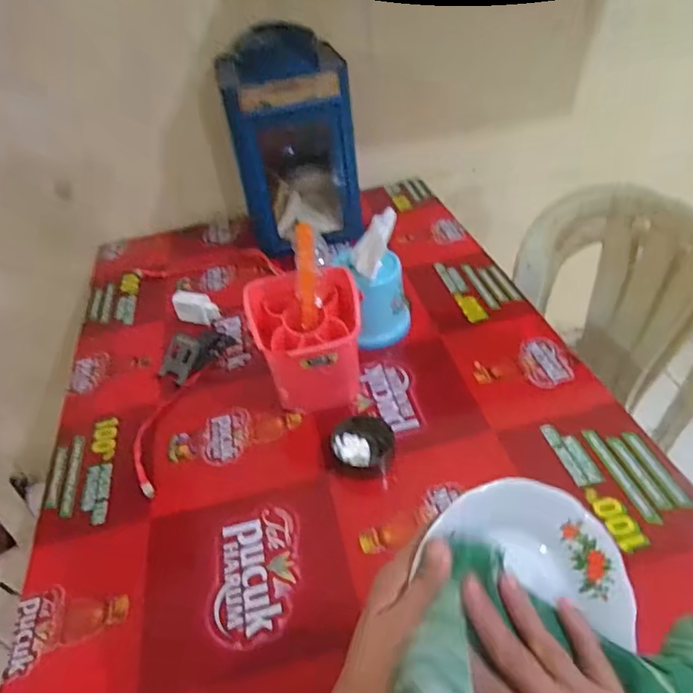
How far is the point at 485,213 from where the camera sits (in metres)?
1.551

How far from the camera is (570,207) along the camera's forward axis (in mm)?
1032

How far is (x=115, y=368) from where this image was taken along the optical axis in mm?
948

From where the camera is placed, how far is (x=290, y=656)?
0.575m

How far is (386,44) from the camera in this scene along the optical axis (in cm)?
127.4

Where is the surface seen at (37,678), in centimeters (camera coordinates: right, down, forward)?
(-32.8, 35.3, 57.4)

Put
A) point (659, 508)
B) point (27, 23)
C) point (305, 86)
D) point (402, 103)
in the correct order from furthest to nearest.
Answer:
point (402, 103) > point (27, 23) > point (305, 86) > point (659, 508)

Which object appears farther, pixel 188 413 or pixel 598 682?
pixel 188 413

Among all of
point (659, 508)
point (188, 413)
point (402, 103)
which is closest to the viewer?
point (659, 508)

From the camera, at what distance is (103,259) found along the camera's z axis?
1314 millimetres

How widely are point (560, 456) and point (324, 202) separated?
737 millimetres

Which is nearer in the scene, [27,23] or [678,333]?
[678,333]

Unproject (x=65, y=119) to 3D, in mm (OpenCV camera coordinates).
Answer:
(-650, -526, 1247)

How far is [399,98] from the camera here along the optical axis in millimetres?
1372

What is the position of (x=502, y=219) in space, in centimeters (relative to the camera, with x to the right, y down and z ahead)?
(45.1, -36.5, 155.4)

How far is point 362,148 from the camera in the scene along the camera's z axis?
1.408 m

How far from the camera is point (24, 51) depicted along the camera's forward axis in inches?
44.97

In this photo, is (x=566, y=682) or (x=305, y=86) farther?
(x=305, y=86)

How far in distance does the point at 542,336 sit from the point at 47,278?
1.186 meters

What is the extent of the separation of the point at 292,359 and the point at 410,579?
1.471 ft

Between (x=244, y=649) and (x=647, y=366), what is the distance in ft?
2.742

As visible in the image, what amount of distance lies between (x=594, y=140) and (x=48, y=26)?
62.89 inches

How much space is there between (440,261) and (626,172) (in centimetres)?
106.6
